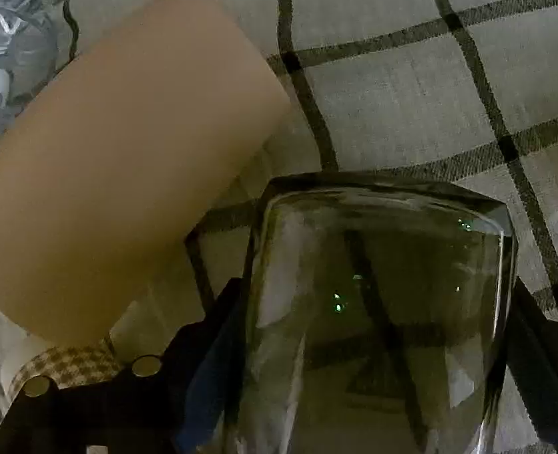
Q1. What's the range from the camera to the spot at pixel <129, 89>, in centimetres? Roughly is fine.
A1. It's about 10 cm away.

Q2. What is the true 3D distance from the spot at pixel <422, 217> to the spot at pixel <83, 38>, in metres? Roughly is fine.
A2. About 0.20 m.

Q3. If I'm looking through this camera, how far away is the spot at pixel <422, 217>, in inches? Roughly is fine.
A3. Depth: 4 in.

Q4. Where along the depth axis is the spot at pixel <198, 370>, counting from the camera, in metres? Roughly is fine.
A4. I'd say 0.08 m.

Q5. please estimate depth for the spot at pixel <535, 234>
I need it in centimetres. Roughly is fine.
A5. It's 12 cm away.

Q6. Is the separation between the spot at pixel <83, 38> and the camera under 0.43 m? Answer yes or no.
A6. yes

